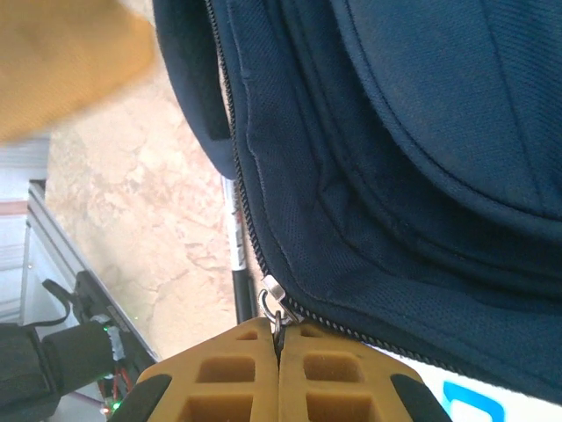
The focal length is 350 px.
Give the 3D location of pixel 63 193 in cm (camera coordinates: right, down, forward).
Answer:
(-28.9, -2.0, 46.1)

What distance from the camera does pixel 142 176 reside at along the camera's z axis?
0.330 metres

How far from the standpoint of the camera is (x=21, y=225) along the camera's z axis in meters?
0.569

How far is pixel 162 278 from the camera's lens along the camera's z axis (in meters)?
0.324

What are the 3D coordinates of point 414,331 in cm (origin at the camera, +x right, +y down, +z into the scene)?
(2.8, 2.5, 7.2)

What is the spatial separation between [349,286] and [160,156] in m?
0.263

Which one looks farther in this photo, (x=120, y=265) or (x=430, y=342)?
(x=120, y=265)

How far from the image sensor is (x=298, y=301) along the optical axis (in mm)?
81

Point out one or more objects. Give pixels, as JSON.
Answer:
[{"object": "student bag", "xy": [421, 132]}]

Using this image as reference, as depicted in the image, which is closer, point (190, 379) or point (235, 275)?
point (190, 379)

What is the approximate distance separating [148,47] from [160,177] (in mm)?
215

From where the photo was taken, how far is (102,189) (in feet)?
1.270

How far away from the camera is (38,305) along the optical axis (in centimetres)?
59.2

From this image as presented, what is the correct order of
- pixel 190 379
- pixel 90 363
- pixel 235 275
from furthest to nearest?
1. pixel 90 363
2. pixel 235 275
3. pixel 190 379

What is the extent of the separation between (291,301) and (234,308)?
7.62 inches

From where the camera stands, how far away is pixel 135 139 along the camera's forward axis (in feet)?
1.090

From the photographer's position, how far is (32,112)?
0.104 m

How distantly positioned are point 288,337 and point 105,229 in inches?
14.54
